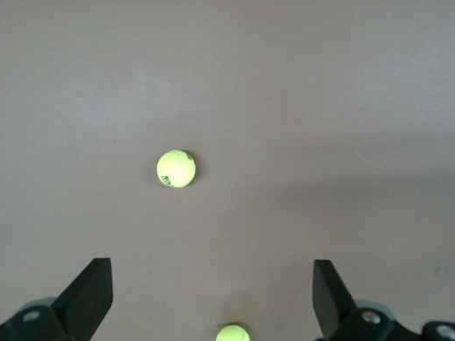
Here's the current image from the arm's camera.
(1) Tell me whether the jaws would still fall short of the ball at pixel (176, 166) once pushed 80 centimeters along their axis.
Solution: no
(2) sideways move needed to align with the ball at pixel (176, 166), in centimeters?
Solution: left: 9.0 centimeters
